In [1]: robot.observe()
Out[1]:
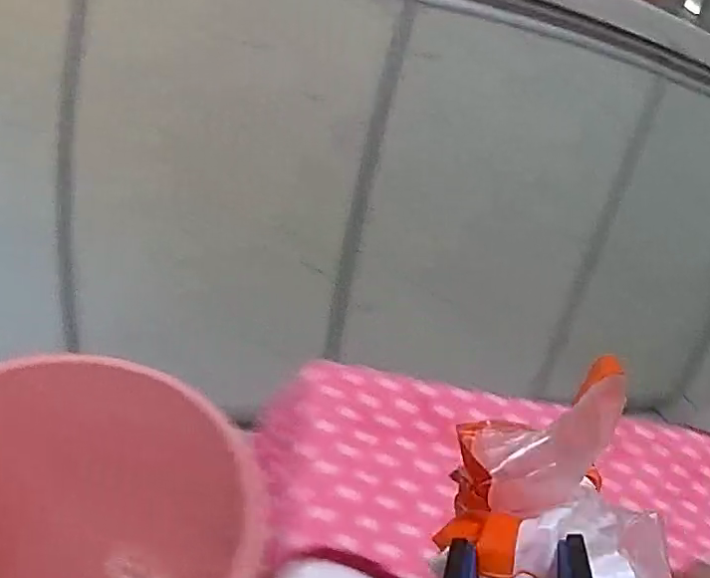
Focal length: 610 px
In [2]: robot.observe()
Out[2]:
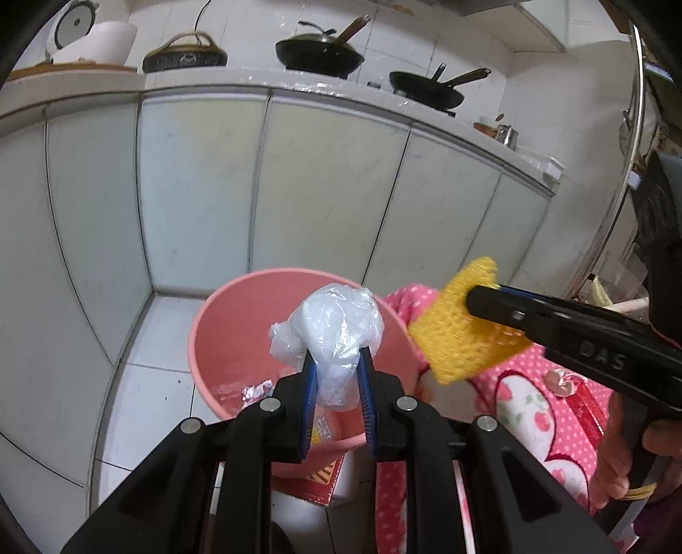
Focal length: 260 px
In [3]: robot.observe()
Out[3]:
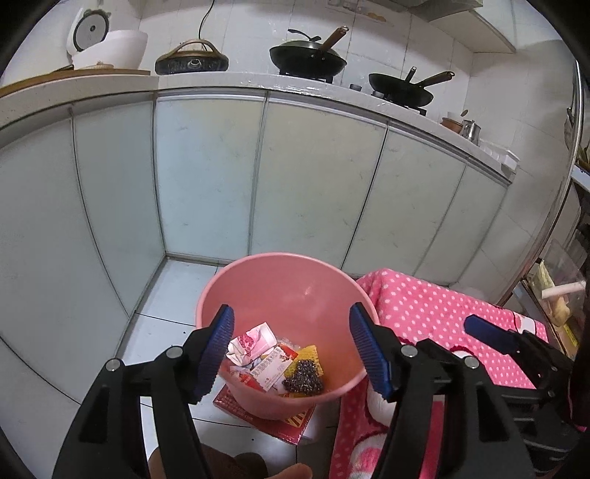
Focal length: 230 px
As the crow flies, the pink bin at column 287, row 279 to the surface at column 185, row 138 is 593 mm.
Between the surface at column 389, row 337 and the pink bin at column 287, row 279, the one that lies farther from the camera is the pink bin at column 287, row 279.
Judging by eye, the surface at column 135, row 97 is 420 mm from the camera.
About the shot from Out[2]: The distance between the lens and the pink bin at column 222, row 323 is 269 mm.
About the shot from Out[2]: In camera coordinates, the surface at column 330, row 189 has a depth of 712 mm.
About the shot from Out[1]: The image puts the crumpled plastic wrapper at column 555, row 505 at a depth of 120 mm.
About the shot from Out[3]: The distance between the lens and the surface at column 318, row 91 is 550 mm.
